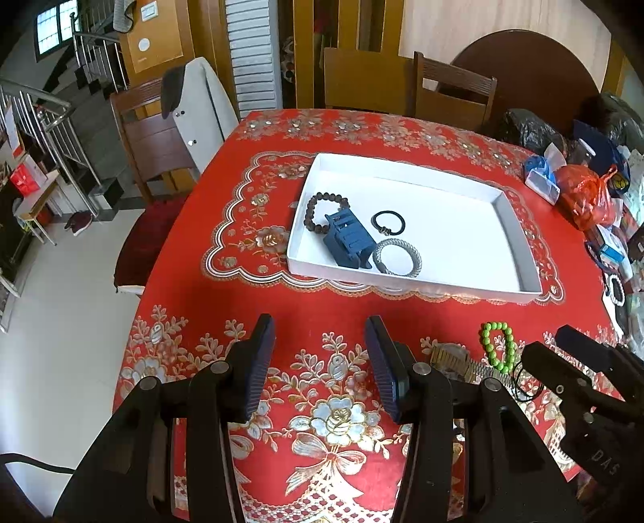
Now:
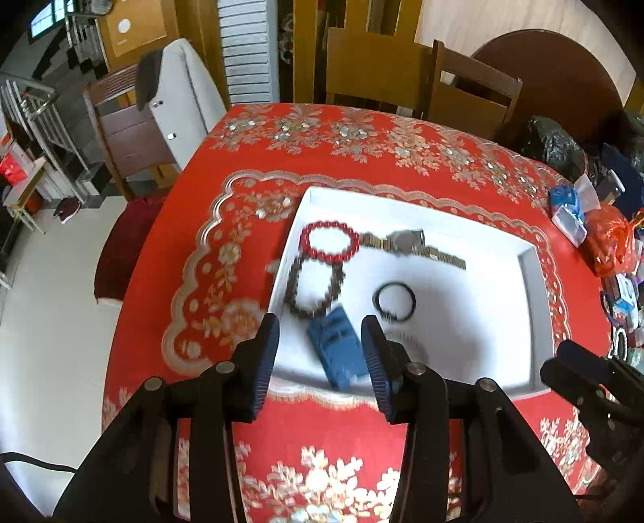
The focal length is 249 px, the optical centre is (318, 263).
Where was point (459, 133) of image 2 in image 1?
[438, 125]
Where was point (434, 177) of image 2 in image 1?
[415, 152]
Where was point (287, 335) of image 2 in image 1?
[308, 243]
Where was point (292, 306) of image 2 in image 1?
[310, 224]
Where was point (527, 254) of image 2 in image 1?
[499, 200]
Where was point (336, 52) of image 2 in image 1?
[332, 69]
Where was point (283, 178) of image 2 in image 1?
[298, 155]
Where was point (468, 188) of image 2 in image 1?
[444, 160]
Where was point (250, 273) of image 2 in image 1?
[277, 209]
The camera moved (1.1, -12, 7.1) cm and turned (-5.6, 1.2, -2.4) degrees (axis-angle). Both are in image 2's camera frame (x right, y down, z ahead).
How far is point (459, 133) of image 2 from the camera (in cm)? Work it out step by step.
In image 1: (438, 125)
Lens distortion: too large to triangulate
Estimated depth ≈ 44.3 cm
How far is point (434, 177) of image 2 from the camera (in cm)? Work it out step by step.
In image 1: (415, 152)
Lens distortion: too large to triangulate
Estimated depth ≈ 34.8 cm
